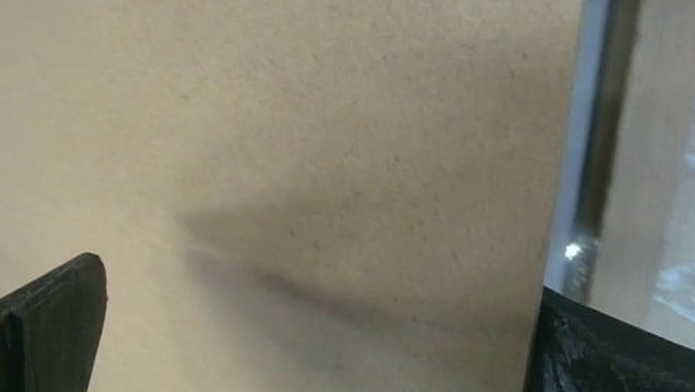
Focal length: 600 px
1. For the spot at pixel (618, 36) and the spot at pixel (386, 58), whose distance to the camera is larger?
The spot at pixel (618, 36)
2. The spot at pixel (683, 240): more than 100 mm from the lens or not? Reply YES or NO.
YES
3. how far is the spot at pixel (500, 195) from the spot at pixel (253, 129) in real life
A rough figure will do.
59 mm
